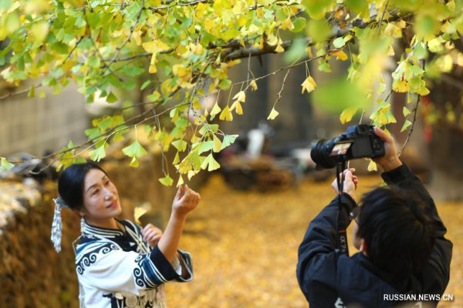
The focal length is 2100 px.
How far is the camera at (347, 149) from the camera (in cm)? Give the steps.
Edge pixels: (310, 156), (381, 139)
Real size ≈ 21.3 cm
Size in the image = √((381 − 310)² + (156 − 139)²) = 73 px
Depth = focal length × real size ÷ size in the image = 2100 × 21.3 ÷ 73 = 612.7 cm
